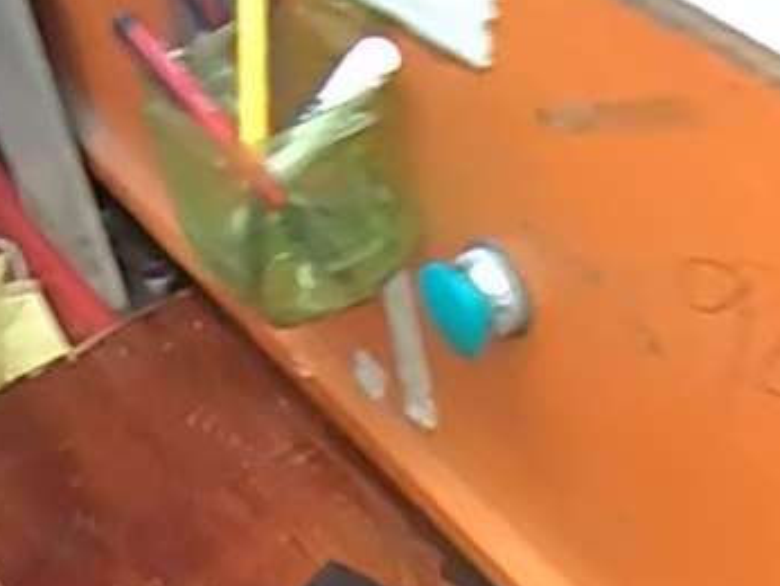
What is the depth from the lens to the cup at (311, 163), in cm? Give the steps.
Edges: (227, 32), (227, 290)
True size parallel to the image plane ≈ 10.0 cm
Size in pixels = 290 - 32 = 258 px
Focal length ≈ 1440 px
Depth = focal length · true size / size in pixels = 1440 · 10.0 / 258 = 55.8 cm
